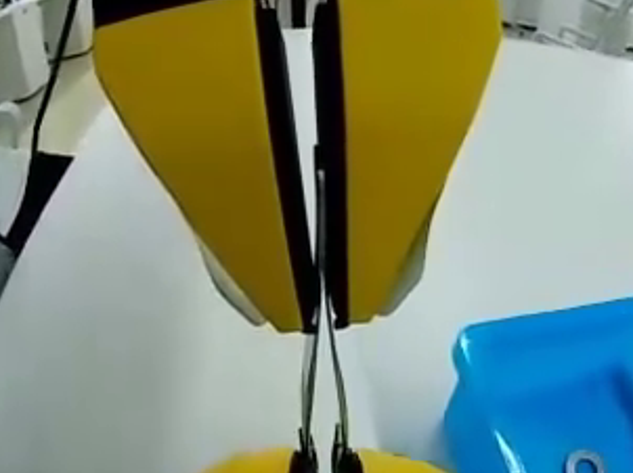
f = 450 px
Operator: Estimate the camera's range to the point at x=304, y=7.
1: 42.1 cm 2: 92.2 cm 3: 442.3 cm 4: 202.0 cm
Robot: 2
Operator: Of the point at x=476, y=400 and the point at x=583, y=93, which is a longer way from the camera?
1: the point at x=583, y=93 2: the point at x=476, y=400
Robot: 1
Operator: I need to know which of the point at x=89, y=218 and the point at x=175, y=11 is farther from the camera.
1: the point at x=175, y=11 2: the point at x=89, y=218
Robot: 2
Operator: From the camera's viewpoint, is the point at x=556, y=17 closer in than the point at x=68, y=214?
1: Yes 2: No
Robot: 2
